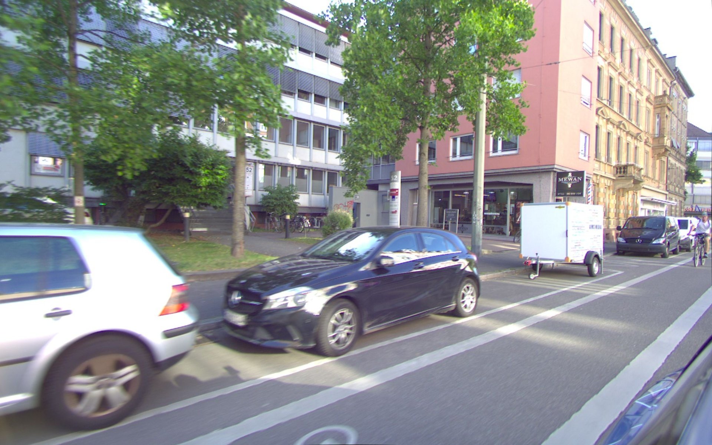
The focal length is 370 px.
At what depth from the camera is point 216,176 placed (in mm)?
14334

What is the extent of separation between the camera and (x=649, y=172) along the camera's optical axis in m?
31.5

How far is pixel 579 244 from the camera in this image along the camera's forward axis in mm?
10165

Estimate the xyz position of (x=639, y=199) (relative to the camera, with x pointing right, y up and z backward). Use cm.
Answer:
(2390, 147, -3056)

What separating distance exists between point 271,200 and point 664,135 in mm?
35024

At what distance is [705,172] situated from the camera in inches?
2155

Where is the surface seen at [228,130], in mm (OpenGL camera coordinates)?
(-2446, 1688, -7355)

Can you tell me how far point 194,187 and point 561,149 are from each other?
57.6 feet

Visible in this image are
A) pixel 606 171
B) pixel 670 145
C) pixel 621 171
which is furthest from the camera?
pixel 670 145

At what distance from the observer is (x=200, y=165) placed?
46.1 feet

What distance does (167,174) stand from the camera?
1412 centimetres

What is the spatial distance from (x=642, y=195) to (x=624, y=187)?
5308 millimetres

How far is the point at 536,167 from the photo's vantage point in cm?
1937

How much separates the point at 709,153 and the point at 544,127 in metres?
69.7

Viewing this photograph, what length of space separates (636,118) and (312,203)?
85.0 feet

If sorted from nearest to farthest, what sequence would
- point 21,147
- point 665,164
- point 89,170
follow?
point 89,170 → point 21,147 → point 665,164

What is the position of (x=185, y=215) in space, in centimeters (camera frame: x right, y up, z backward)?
(-806, 13, -1789)

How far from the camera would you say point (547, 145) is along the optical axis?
18.9 m

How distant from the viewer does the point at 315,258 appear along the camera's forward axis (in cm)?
506

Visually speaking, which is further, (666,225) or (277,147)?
(277,147)

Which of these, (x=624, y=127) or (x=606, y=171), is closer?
(x=606, y=171)

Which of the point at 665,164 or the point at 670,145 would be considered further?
the point at 665,164

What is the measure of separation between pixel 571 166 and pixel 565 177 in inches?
61.4
